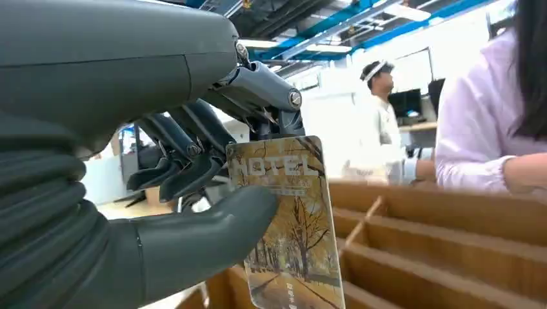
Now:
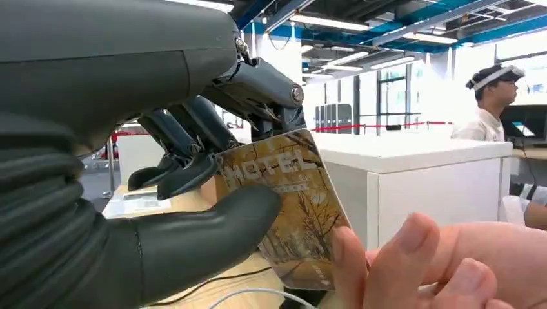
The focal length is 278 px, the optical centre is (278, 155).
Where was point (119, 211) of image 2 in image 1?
hidden
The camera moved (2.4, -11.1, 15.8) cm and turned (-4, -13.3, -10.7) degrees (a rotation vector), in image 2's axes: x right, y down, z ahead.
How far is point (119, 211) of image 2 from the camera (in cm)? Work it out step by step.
Match in image 1: hidden, so can't triangulate
Depth by eye ≈ 90.6 cm
